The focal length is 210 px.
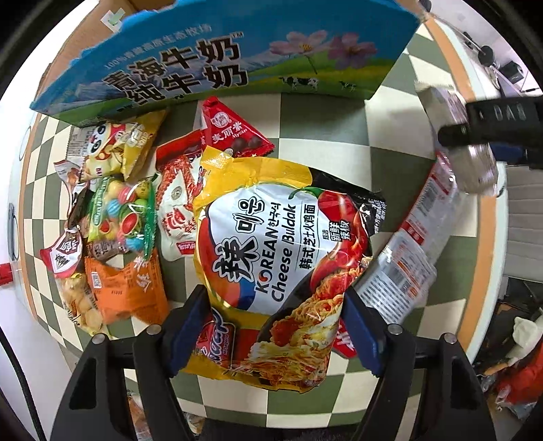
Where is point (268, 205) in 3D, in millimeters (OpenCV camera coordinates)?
(-2, -7, 99)

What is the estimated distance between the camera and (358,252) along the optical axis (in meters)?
0.10

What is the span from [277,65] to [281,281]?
140 mm

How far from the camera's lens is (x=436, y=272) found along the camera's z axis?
146mm

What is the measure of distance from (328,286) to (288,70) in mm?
145

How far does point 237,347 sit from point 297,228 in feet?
0.22

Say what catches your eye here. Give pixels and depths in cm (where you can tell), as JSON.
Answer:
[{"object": "checked tablecloth", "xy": [326, 118], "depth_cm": 15.6}, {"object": "blue milk carton box", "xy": [220, 57]}]

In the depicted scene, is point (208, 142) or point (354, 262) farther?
point (208, 142)

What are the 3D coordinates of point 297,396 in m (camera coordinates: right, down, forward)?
(0.027, 0.180, 0.158)

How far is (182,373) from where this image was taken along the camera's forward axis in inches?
6.53

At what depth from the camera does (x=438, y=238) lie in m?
0.14

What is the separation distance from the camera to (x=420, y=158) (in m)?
0.15

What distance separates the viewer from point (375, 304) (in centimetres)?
14.6

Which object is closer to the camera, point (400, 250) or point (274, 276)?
point (274, 276)

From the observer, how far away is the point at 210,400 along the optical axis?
0.537 feet

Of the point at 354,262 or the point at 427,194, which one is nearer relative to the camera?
the point at 354,262

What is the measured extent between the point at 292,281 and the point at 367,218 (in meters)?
0.06

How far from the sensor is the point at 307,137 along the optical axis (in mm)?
157
